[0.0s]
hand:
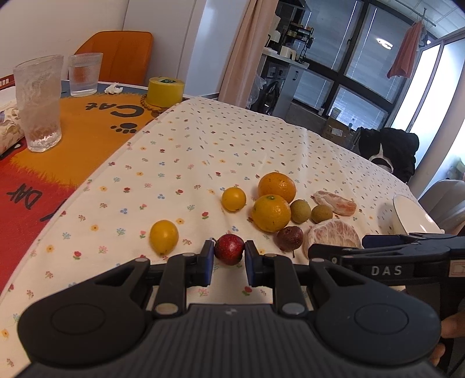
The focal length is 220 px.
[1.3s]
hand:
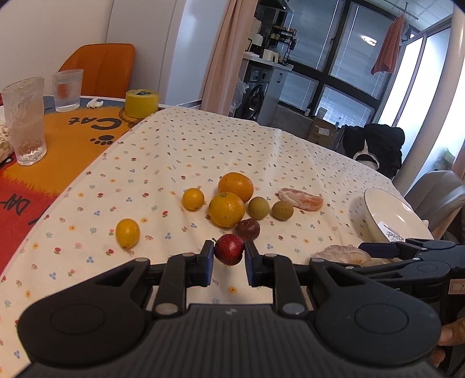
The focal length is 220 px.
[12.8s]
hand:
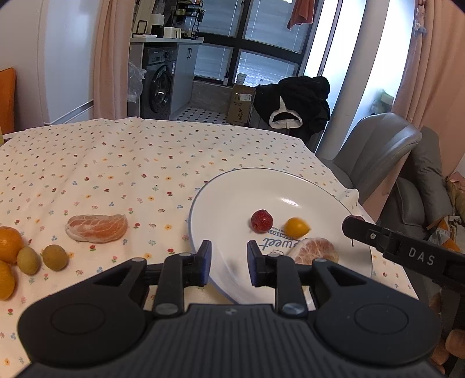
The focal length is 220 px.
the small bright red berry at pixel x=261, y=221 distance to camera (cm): 23.4
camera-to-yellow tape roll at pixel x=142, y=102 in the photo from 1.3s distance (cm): 41.1
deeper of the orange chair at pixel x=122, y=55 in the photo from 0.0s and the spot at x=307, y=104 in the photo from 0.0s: spot at x=307, y=104 in the photo from 0.0s
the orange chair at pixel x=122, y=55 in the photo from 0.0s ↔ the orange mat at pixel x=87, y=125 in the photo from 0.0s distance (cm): 76.6
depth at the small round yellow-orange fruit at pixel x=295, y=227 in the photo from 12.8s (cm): 23.9
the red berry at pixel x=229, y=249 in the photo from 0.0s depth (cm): 14.5
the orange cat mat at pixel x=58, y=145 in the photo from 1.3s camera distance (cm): 28.2
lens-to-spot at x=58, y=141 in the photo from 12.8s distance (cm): 31.2
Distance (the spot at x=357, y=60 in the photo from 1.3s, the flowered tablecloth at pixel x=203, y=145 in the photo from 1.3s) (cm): 278.5
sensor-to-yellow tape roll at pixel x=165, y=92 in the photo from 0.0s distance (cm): 39.0
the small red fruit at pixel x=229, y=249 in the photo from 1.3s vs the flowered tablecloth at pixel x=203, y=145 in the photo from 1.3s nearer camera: small red fruit
